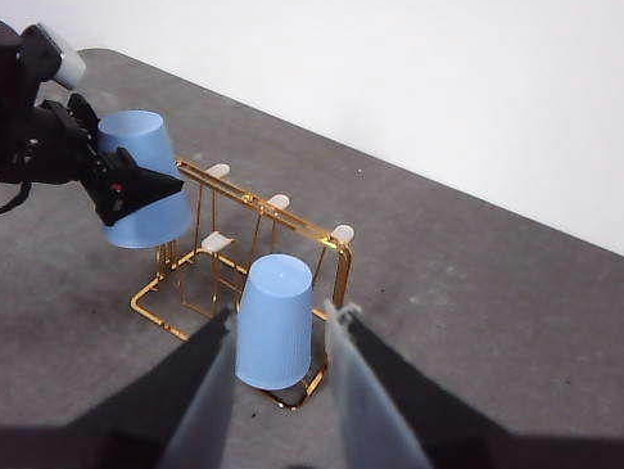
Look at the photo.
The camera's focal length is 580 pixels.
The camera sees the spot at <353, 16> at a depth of 33.7 inches.
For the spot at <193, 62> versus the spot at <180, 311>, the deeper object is the spot at <193, 62>.
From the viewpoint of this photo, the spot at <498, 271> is 30.7 inches away.
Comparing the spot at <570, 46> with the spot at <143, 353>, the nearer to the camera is the spot at <143, 353>.
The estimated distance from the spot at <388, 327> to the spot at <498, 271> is 7.7 inches.
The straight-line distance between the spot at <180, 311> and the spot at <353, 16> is 20.0 inches.
